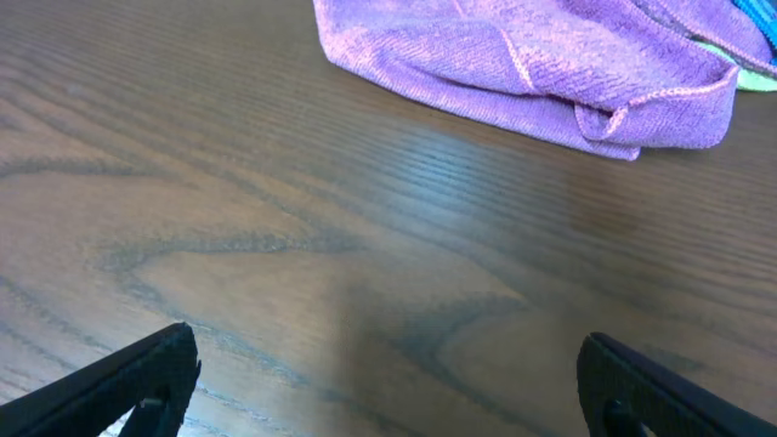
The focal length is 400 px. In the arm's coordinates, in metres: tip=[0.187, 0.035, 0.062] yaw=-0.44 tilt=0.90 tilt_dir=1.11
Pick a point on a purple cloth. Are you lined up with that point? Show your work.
Purple cloth: at (534, 61)
Going straight down, the gripper lands at: (379, 383)
Error right in the image ≈ 0.075 m
Error up in the image ≈ 0.145 m
Image right, in the arm's axes = (cos(yaw), sin(yaw)) = (cos(-0.44), sin(-0.44)) = (0.905, -0.426)
Image up, in the arm's axes = (-sin(yaw), cos(yaw)) = (0.426, 0.905)
Move = error right · image right + error up · image up = 0.075 · (0.905, -0.426) + 0.145 · (0.426, 0.905) = (0.130, 0.099) m
Target = tip + move = (0.187, 0.035) + (0.130, 0.099) = (0.317, 0.134) m
Distance to move = √(0.130² + 0.099²) = 0.163 m
Lined up (within 0.02 m)? 0.163 ≥ 0.02, so no
